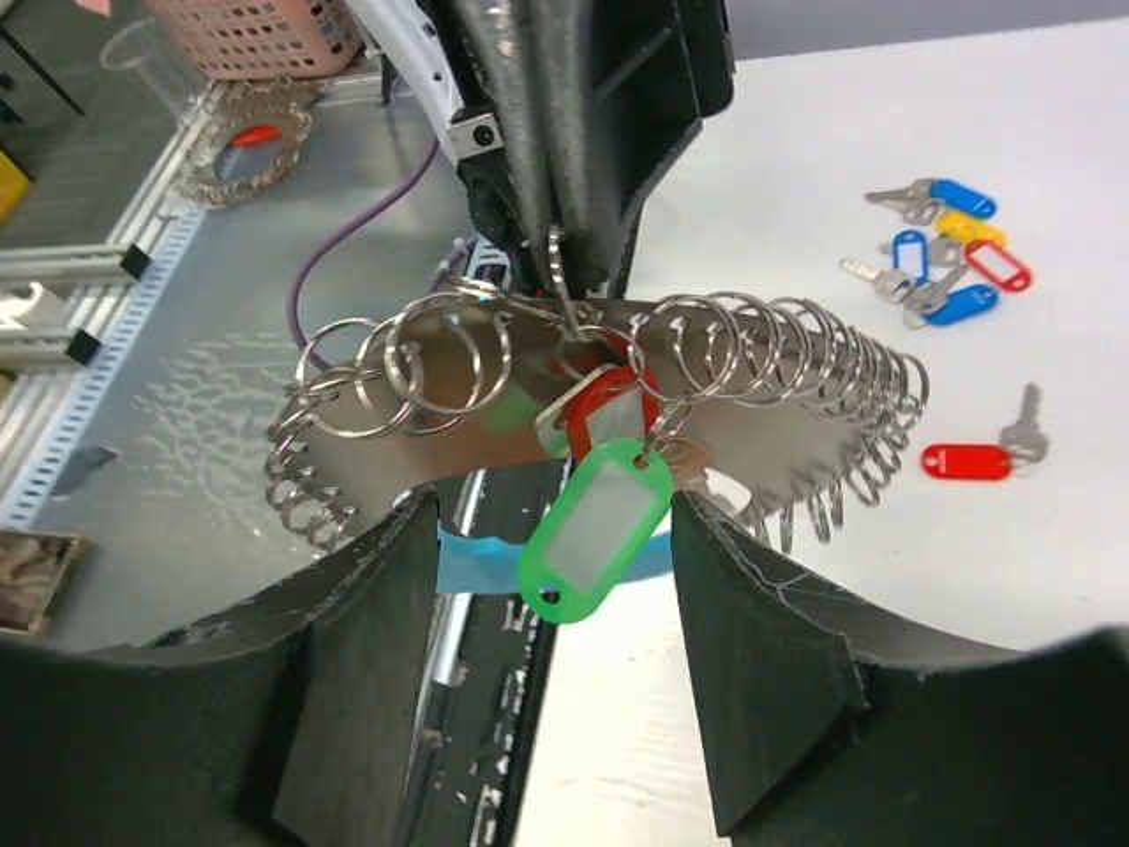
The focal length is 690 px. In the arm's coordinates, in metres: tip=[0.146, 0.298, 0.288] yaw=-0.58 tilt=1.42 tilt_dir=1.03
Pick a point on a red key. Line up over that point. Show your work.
Red key: at (613, 406)
Where the gripper would land: (555, 503)
Error right in the picture: about 0.015 m
Error up in the picture: about 0.015 m
Picture right, in the arm's axes = (cos(yaw), sin(yaw)) = (cos(-0.58), sin(-0.58)) = (0.836, -0.548)
Picture up, in the arm's axes = (-sin(yaw), cos(yaw)) = (0.548, 0.836)
Move = error right * picture right + error up * picture up = 0.015 * (0.836, -0.548) + 0.015 * (0.548, 0.836) = (0.021, 0.004) m
Target = tip + move = (0.146, 0.298) + (0.021, 0.004) = (0.167, 0.302) m
Length of the move = sqrt(0.021^2 + 0.004^2) = 0.021 m
Lined up already (within 0.02 m)? 0.021 >= 0.02, so no
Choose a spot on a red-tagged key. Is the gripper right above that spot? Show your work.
Red-tagged key: at (985, 463)
Where the gripper would land: (555, 503)
Error right in the picture: about 0.188 m
Error up in the picture: about 0.121 m
Picture right, in the arm's axes = (cos(yaw), sin(yaw)) = (cos(-0.58), sin(-0.58)) = (0.836, -0.548)
Picture up, in the arm's axes = (-sin(yaw), cos(yaw)) = (0.548, 0.836)
Move = error right * picture right + error up * picture up = 0.188 * (0.836, -0.548) + 0.121 * (0.548, 0.836) = (0.223, -0.002) m
Target = tip + move = (0.146, 0.298) + (0.223, -0.002) = (0.369, 0.296) m
Length of the move = sqrt(0.223^2 + (-0.002)^2) = 0.223 m
Lined up (within 0.02 m)? 0.223 >= 0.02, so no
